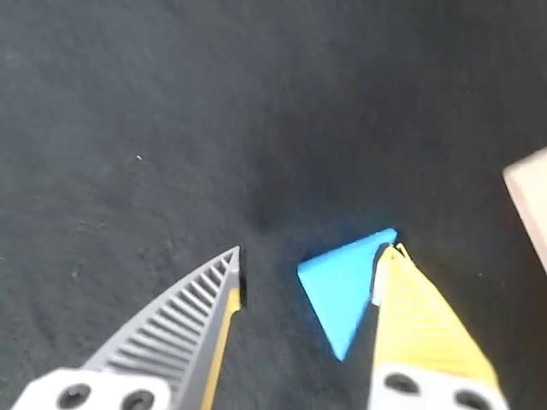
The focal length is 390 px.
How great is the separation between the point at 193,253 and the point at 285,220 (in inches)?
1.36

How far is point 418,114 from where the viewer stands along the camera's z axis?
11.9 cm

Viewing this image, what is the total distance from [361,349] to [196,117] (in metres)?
0.097

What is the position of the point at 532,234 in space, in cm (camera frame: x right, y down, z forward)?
(8.3, 1.1, 12.0)

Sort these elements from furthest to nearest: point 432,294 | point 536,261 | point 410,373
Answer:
point 536,261
point 432,294
point 410,373

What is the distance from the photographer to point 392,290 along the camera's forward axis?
0.103 meters

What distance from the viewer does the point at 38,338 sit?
0.152m

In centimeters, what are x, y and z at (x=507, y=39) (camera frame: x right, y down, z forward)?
(7.0, -4.6, 11.2)

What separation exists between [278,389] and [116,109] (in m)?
0.113

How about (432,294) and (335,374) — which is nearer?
(432,294)

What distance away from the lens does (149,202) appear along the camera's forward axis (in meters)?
0.135

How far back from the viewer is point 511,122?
0.117 m

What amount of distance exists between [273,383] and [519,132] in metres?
0.116

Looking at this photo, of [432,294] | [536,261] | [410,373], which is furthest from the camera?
[536,261]

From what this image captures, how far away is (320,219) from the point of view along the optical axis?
0.423 feet

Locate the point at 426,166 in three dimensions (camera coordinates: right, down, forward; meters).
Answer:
(0.051, -0.010, 0.122)

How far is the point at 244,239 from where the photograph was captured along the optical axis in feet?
0.438

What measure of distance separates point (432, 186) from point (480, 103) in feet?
0.092

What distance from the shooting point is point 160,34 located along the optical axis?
4.79 inches

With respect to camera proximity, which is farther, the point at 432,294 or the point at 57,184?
the point at 57,184

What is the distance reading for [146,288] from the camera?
14.2 cm

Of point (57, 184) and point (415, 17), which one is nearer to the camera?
point (415, 17)

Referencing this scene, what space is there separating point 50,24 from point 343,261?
120 millimetres
